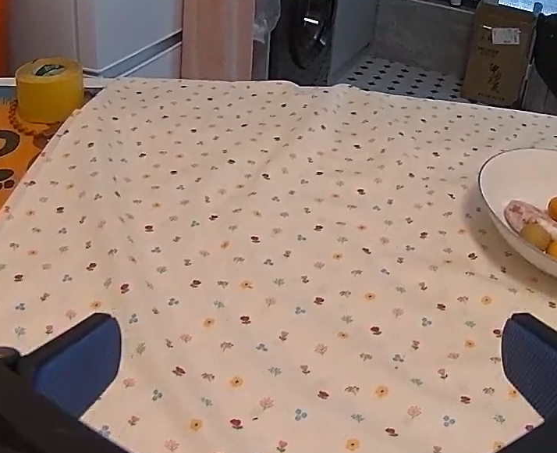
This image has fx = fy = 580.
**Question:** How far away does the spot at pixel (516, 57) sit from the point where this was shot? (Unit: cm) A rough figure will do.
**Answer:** 243

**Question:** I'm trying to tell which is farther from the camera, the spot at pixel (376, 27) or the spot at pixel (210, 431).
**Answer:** spot at pixel (376, 27)

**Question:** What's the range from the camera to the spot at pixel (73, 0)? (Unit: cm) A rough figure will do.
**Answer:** 103

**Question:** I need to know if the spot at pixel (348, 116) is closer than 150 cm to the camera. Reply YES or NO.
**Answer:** YES

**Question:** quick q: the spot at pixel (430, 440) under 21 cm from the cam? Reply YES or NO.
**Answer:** NO

